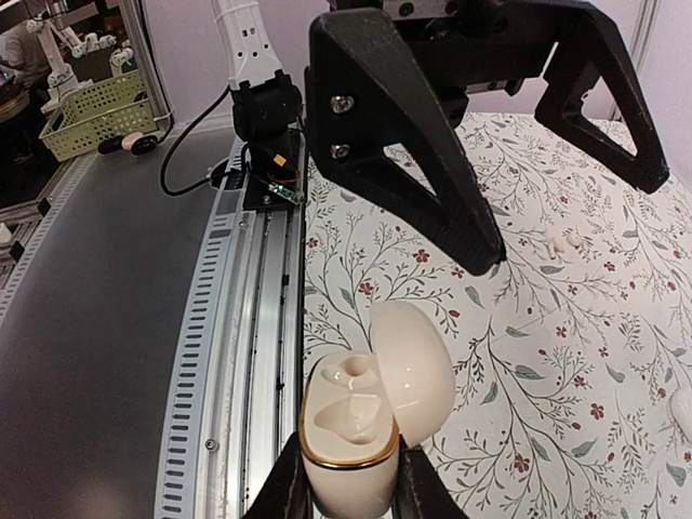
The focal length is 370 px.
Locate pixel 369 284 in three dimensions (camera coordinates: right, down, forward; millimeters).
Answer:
(23, 29, 392)

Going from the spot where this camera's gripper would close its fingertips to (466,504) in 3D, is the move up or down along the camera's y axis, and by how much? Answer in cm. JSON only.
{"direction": "down", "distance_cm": 14.6}

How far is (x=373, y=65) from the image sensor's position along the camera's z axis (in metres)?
0.08

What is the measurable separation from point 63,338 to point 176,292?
0.563 ft

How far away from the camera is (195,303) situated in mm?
386

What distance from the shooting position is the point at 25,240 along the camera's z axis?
0.49 metres

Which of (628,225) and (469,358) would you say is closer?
(469,358)

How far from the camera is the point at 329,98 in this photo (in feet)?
0.34

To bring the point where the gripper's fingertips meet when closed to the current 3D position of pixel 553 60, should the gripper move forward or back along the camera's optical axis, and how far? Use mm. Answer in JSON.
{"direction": "forward", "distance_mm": 46}

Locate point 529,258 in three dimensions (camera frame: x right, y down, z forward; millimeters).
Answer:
(216, 2, 402)

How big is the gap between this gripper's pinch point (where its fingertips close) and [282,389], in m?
0.24

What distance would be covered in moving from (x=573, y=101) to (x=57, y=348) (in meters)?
0.54

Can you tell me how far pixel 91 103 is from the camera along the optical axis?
755 millimetres

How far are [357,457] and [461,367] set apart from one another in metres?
0.28

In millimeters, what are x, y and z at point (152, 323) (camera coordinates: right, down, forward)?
(-218, 74, 369)

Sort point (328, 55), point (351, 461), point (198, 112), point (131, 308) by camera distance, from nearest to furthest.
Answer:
point (351, 461), point (328, 55), point (131, 308), point (198, 112)

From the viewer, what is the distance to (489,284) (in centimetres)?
38.2

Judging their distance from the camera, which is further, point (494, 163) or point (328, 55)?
point (494, 163)

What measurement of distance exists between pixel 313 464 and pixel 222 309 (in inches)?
13.27

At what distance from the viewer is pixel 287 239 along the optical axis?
0.44 m

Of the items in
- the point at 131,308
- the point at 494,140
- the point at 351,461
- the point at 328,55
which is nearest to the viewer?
the point at 351,461

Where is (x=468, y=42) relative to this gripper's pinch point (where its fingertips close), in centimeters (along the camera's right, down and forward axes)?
(4.5, -13.5, 2.7)

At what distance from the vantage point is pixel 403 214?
113 mm

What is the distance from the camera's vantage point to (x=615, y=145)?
0.13m

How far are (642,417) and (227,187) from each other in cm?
59.8

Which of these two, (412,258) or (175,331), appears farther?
(412,258)

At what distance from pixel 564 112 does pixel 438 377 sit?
0.15 metres
